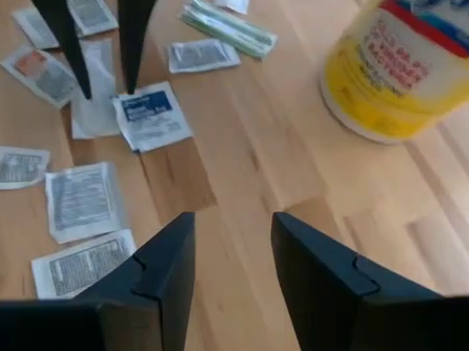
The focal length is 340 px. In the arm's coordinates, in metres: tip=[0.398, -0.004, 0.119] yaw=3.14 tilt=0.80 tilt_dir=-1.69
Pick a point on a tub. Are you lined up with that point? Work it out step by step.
Tub: pixel (420, 55)
Spot straight below the gripper: (198, 275)
Offset right in the picture ≈ 0.127 m
Offset up in the picture ≈ 0.121 m
Picture right, in the arm's axes = (cos(yaw), sin(yaw)) = (cos(3.14), sin(3.14)) = (-1.000, 0.002)
Picture up, in the arm's axes = (-sin(yaw), cos(yaw)) = (-0.002, -1.000)
Move = offset right * picture right + offset up * picture up = 0.127 * (-1.000, 0.002) + 0.121 * (-0.002, -1.000) = (-0.127, -0.121) m
Goal = tip + move = (0.398, -0.004) + (-0.127, -0.121) = (0.271, -0.125) m
Length of the move = sqrt((-0.127)^2 + (-0.121)^2) = 0.175 m
Lined up (within 0.02 m)? 0.175 >= 0.02, so no
